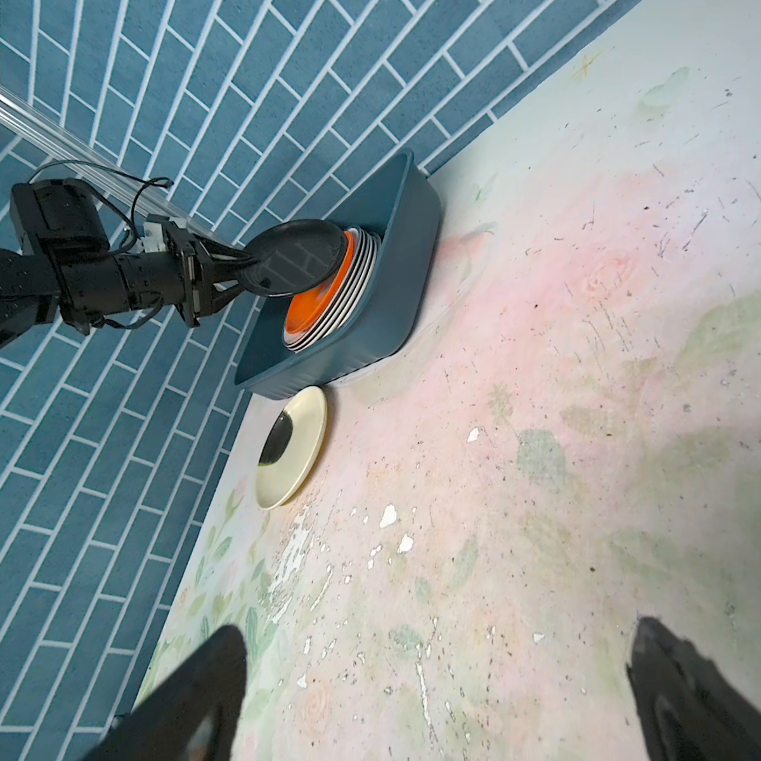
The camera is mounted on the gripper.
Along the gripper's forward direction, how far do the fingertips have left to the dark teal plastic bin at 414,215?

Around 43.5 centimeters to go.

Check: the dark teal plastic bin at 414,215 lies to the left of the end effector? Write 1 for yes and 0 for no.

1

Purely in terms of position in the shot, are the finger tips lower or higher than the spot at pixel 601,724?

In the shot, the finger tips appear higher than the spot at pixel 601,724.

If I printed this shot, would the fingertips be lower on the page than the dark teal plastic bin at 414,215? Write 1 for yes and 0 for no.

1.

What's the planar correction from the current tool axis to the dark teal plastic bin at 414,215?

It's 1.1 centimeters to the left and 4.4 centimeters up in the gripper's frame.

